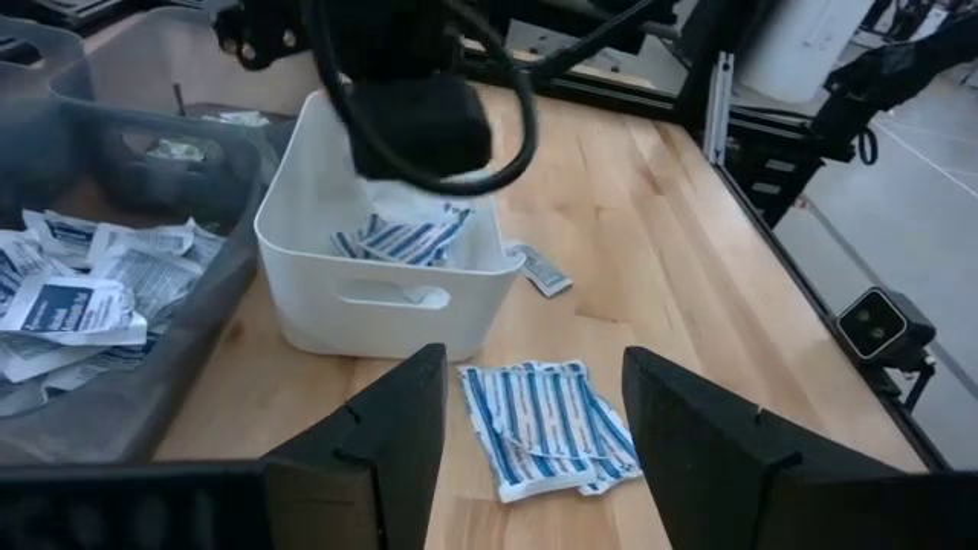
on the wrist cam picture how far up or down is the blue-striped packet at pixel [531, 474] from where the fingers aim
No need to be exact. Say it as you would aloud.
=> Down by thirteen centimetres.
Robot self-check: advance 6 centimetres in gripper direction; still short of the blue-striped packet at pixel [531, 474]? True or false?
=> True.
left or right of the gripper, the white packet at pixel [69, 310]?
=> Left.
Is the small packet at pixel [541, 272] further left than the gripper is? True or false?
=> False.
